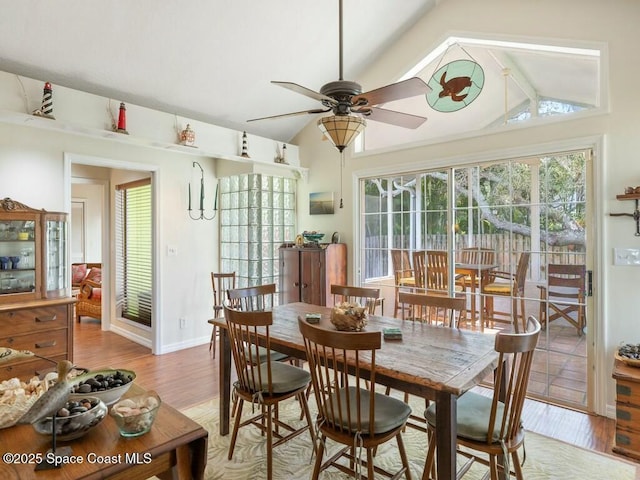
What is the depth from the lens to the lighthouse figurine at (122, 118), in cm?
352.5
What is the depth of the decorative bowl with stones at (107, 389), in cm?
155.2
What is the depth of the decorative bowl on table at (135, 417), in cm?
134.0
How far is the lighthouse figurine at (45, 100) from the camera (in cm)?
309.8
